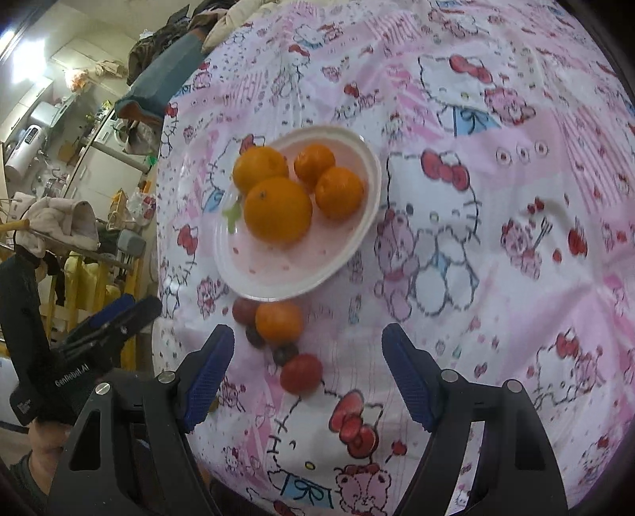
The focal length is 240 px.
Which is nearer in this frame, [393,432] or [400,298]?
[393,432]

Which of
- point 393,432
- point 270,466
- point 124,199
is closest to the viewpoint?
point 393,432

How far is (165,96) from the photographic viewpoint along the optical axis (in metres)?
0.389

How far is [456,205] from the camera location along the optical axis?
159 millimetres

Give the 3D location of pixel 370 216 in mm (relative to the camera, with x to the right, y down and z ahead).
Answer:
(46, -36, 175)

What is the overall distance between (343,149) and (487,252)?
16.2 cm

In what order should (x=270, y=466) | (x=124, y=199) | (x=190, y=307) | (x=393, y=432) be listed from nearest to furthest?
(x=393, y=432)
(x=270, y=466)
(x=190, y=307)
(x=124, y=199)

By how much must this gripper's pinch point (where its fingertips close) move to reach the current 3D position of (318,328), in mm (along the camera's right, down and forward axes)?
(8, 18, 76)

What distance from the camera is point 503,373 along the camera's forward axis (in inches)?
4.32

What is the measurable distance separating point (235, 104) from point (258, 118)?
0.317 feet

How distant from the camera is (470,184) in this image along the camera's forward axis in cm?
15.6

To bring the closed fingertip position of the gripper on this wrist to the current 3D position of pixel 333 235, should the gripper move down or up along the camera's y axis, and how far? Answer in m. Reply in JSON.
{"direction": "up", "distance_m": 0.063}

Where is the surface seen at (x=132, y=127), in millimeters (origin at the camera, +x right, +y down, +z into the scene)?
(-601, -472, 577)

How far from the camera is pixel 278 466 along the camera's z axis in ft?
0.499

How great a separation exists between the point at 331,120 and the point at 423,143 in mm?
120

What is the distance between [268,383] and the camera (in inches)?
8.38

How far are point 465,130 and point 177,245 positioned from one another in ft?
1.227

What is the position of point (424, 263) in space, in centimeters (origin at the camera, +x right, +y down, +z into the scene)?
(8.5, -0.1, 16.4)

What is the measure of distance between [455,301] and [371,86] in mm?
263

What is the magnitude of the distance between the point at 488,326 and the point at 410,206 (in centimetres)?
10.4

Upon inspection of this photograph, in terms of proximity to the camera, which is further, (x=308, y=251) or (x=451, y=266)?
(x=308, y=251)

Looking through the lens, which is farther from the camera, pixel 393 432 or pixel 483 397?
pixel 393 432

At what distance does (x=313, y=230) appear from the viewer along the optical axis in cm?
23.3

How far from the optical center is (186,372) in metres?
0.076

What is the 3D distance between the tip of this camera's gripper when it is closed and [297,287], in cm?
6.9

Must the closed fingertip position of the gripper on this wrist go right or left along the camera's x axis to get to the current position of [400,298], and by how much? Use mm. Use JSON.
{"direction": "right", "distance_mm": 66}

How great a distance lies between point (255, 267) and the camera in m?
0.250
